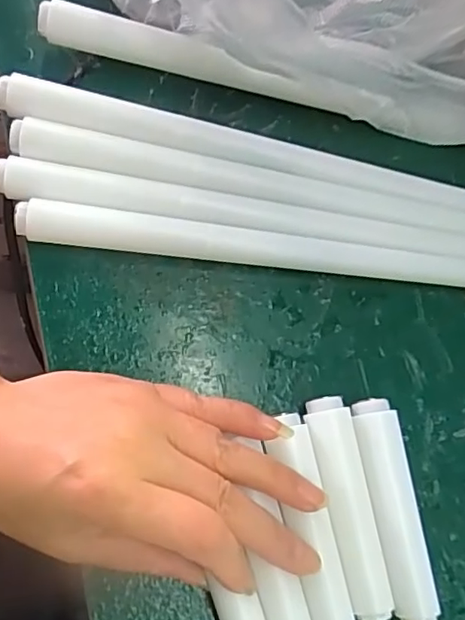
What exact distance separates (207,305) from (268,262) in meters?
0.035

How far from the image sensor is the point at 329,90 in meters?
0.281

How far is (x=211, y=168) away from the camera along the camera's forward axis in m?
0.274

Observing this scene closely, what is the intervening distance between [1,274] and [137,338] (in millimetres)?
779

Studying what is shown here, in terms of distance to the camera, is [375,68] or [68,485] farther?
[375,68]

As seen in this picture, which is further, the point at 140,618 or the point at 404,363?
the point at 404,363

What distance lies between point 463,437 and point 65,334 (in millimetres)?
185

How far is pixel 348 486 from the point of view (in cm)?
24.2

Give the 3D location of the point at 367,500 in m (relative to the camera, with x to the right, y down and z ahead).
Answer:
(0.055, 0.080, 0.242)

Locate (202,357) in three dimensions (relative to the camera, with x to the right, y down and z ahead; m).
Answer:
(-0.015, 0.022, 0.260)

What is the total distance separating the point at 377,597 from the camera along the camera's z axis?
227 millimetres

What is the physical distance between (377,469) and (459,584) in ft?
0.196

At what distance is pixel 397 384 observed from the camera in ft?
0.884

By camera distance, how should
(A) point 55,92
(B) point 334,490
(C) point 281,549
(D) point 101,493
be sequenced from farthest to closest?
(A) point 55,92, (B) point 334,490, (C) point 281,549, (D) point 101,493

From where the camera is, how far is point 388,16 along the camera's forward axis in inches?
9.73

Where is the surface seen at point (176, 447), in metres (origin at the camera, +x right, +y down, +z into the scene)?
(-0.021, 0.051, 0.207)

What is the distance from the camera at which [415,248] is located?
278 mm

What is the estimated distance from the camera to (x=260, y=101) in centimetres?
30.1

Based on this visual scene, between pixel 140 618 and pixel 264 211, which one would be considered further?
pixel 264 211

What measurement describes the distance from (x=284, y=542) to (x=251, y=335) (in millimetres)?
93

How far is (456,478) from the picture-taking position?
26.0cm

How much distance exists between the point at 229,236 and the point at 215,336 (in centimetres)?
4.7

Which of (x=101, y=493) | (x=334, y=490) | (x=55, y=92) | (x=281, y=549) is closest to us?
(x=101, y=493)
